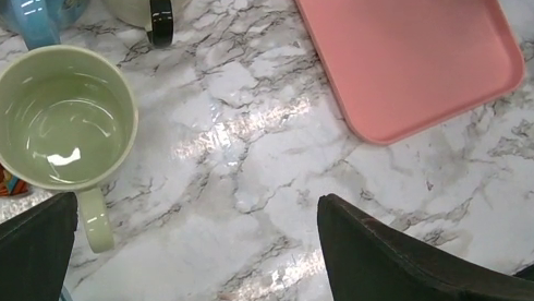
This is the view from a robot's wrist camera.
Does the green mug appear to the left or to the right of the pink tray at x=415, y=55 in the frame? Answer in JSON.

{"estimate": "left"}

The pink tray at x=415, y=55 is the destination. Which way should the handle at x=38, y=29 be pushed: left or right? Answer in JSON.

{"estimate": "right"}

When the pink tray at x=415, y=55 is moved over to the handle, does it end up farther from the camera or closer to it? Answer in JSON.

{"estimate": "closer"}

